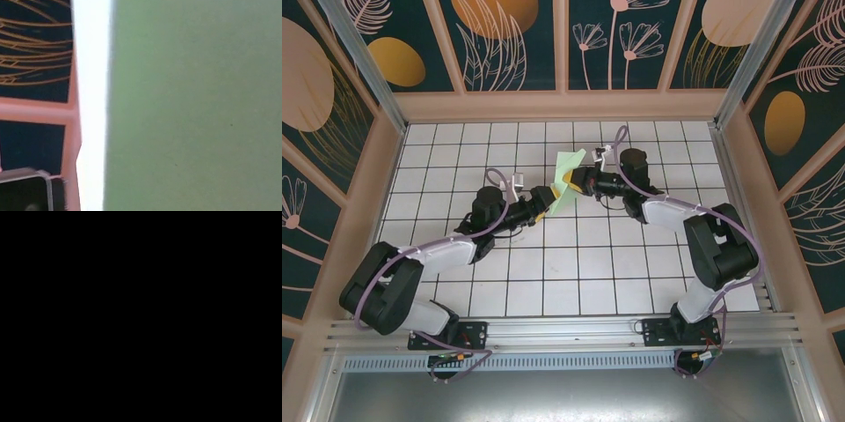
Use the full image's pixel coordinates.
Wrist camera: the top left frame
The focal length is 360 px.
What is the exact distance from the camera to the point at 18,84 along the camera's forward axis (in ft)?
2.169

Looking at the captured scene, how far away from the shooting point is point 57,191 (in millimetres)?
204

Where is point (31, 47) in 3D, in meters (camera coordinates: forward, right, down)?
(0.665, -0.208, -0.109)

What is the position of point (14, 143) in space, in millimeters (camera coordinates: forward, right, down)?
(664, -245, 72)

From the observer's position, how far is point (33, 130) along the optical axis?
26.55 inches

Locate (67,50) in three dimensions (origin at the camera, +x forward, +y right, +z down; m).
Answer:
(0.686, -0.141, -0.105)

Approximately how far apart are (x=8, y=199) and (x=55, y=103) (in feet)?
1.683

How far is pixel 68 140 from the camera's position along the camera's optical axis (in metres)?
0.696

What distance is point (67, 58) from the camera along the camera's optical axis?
686mm

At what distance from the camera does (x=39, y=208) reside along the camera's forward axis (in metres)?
0.195

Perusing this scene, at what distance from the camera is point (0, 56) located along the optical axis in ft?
2.126

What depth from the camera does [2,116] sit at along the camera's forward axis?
0.654m

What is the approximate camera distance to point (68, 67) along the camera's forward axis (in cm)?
68.8
